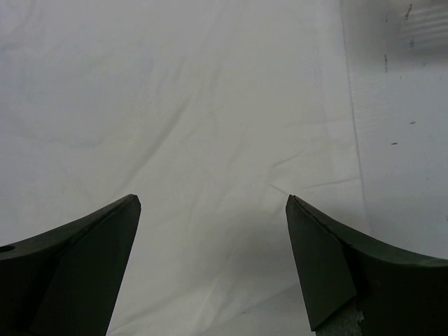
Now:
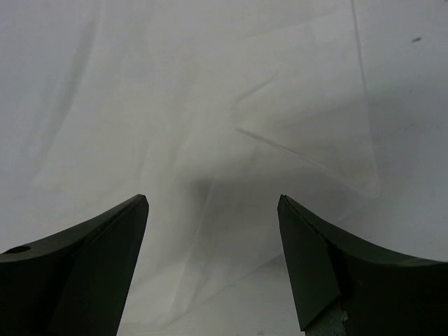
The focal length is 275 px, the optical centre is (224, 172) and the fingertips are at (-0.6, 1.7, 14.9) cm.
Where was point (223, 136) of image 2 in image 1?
[260, 189]
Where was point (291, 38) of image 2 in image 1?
[313, 131]
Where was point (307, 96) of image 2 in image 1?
[321, 170]
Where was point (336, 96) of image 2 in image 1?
[341, 173]
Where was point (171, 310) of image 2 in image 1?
[193, 329]
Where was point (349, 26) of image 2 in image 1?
[351, 130]
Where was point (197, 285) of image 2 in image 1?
[219, 307]
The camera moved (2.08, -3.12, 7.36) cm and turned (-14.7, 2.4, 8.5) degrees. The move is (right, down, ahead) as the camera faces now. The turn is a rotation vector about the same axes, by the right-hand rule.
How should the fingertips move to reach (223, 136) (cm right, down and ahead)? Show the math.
Same point in image 1: (260, 189)
Lens distortion: small
Without the rotation = (260, 189) rotated by (14.7, -2.4, -8.5) degrees = (246, 113)
Parallax in x = 246 - 223 = 23 px
Pixels from centre = 246 - 224 = 22 px
Depth = (focal length × move right - pixels from centre × move ahead) / parallax = (275 × 2.08 - 22 × 7.36) / 23 = (572 - 161.92) / 23 = 410.08 / 23 = 17.8 cm
Right of the camera = (x - centre x) × depth / focal length = (223 - 224) × 17.8 / 275 = -0.1 cm
Down from the camera = (y - centre y) × depth / focal length = (136 - 172) × 17.8 / 275 = -2.3 cm
Offset = (right, down, depth) - fingertips = (-0.1, -2.3, 17.8) - (-0.6, 1.7, 14.9) = (0.5, -4.0, 2.9) cm
Would closing now pinch that exact spot? no
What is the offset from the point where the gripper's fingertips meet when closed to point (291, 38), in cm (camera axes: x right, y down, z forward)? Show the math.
Same point in image 1: (313, 131)
Lens distortion: small
Without the rotation = (313, 131) rotated by (14.7, -2.4, -8.5) degrees = (294, 42)
Parallax in y = 42 - 38 = 4 px, too small to triangulate
Depth by eye ≈ 16.0 cm
Right of the camera = (x - centre x) × depth / focal length = (291 - 224) × 16.0 / 275 = 3.9 cm
Down from the camera = (y - centre y) × depth / focal length = (38 - 172) × 16.0 / 275 = -7.8 cm
Offset = (right, down, depth) - fingertips = (3.9, -7.8, 16.0) - (-0.6, 1.7, 14.9) = (4.5, -9.5, 1.1) cm
Would closing now pinch that exact spot? no
